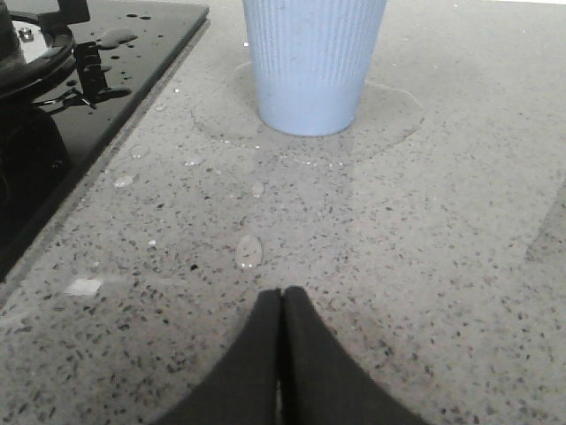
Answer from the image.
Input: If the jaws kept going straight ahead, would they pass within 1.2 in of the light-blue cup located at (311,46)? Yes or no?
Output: no
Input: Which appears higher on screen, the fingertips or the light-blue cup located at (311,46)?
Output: the light-blue cup located at (311,46)
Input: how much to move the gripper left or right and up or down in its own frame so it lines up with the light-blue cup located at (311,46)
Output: 0.5 in right, then 2.7 in up
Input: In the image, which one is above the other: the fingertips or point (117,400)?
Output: the fingertips
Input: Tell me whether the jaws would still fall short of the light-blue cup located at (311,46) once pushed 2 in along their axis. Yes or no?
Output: yes
